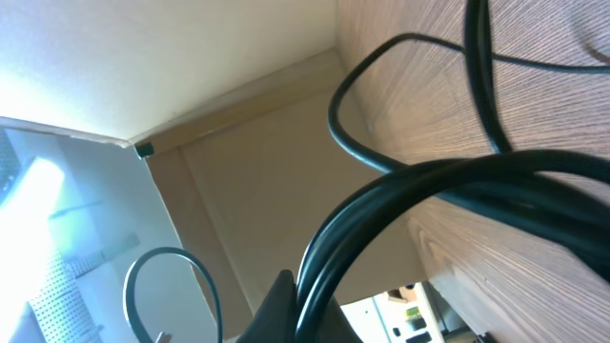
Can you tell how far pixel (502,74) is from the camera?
25.1 centimetres

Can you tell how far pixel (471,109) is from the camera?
31.9 centimetres

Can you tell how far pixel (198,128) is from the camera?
100.0 centimetres

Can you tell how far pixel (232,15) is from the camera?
60.3 centimetres

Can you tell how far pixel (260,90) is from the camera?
97.4 centimetres

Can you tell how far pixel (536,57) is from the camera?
21.0 centimetres

